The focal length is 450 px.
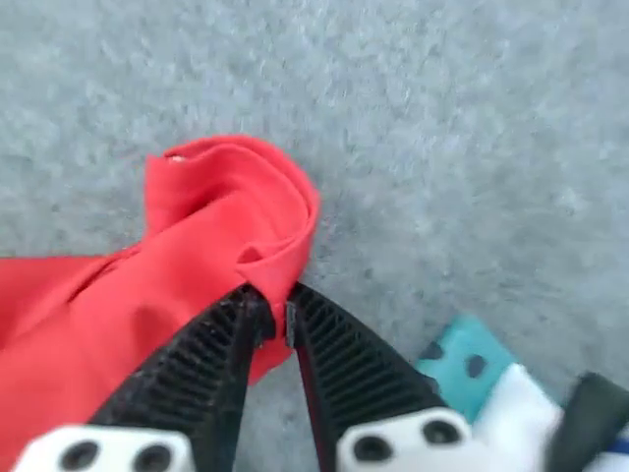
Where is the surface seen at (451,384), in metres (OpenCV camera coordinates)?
(0.055, 0.060, 0.174)

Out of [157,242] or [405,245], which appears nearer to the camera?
[157,242]

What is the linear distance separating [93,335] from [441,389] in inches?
4.94

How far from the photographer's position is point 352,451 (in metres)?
0.07

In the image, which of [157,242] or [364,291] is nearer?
[157,242]

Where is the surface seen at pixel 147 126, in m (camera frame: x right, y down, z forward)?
(-0.058, -0.037, 0.161)

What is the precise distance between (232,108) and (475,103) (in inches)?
3.95

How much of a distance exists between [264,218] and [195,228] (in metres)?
0.02

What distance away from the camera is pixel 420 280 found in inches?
7.29

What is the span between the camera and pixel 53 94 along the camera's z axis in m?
0.15

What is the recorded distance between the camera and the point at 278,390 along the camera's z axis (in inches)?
6.85

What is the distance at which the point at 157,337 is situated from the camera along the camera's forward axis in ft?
0.43

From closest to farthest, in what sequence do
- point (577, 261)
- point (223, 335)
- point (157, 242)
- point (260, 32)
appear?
point (223, 335), point (157, 242), point (260, 32), point (577, 261)

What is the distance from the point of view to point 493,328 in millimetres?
193

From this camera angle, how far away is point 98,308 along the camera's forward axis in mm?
131

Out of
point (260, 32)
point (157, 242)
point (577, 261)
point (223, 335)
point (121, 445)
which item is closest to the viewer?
point (121, 445)

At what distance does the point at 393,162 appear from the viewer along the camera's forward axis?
7.11 inches

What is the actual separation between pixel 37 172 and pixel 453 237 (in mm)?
159

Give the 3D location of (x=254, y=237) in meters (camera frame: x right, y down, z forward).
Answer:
(-0.018, 0.002, 0.143)

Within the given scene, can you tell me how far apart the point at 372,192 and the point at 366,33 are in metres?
0.06

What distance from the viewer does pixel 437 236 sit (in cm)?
18.6

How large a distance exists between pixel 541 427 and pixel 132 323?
148 mm

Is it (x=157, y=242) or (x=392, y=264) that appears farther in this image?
(x=392, y=264)
